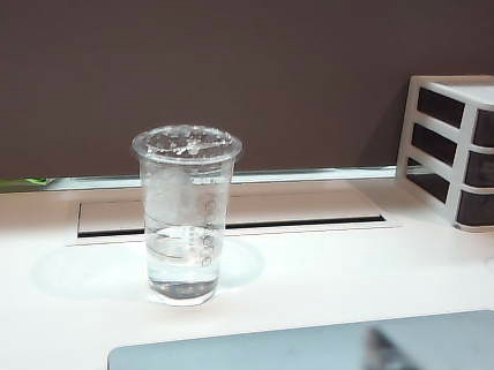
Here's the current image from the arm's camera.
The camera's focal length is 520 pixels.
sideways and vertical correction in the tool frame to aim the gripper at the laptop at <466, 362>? right 19.8 centimetres; down 24.8 centimetres
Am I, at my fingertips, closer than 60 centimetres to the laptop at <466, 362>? yes
